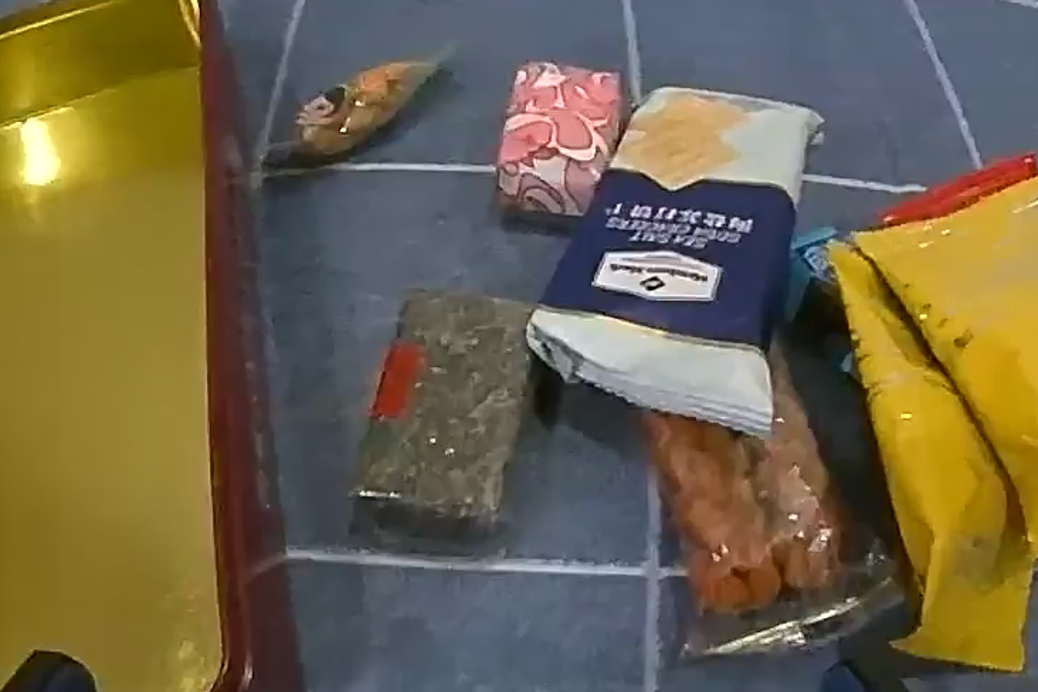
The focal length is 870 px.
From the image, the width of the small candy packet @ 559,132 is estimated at 3 cm.
